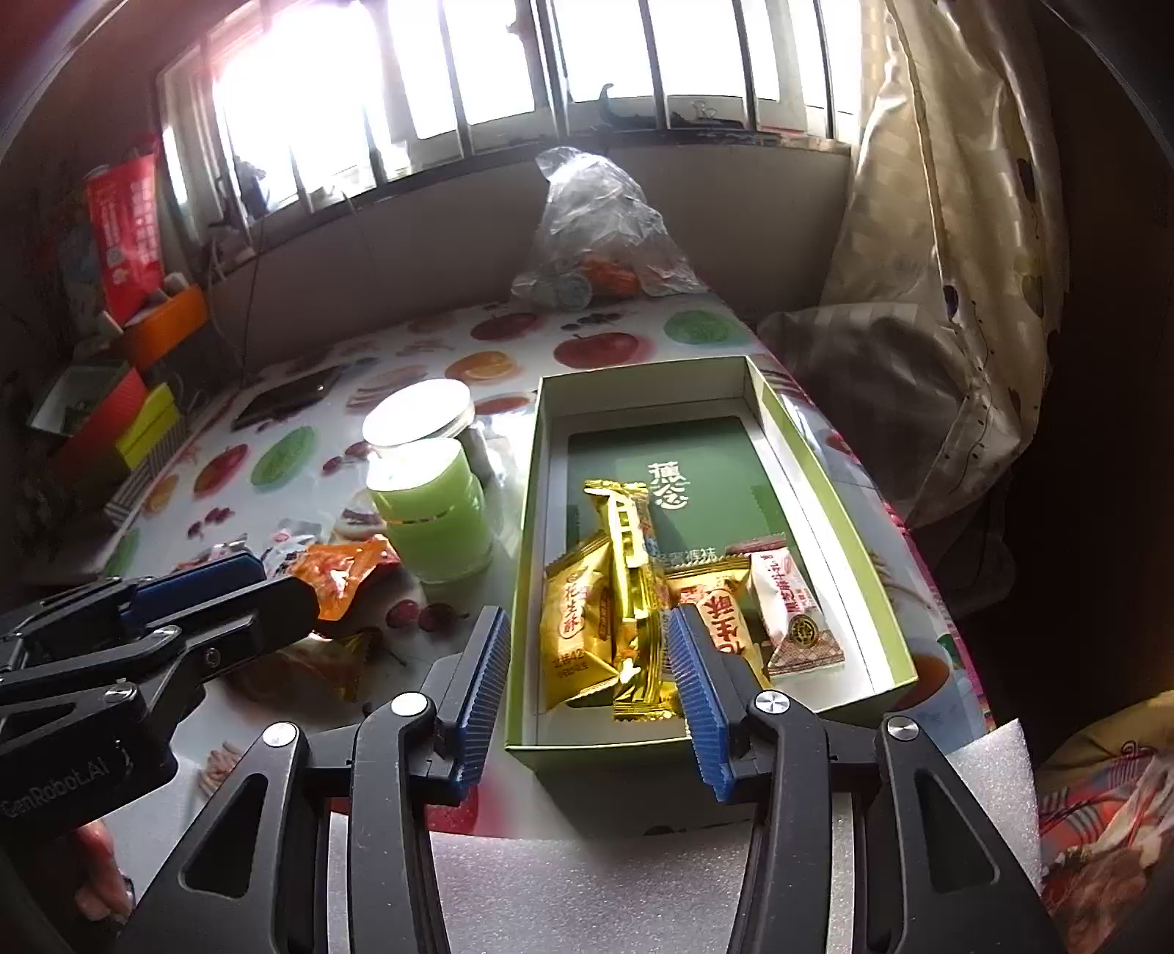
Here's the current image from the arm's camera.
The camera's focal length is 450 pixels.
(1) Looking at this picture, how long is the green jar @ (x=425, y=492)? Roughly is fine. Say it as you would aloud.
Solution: seventy-five millimetres
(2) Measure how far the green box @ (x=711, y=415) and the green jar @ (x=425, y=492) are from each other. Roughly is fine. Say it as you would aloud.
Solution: two hundred millimetres
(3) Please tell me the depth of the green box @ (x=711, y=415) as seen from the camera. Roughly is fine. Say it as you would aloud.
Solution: three hundred three millimetres
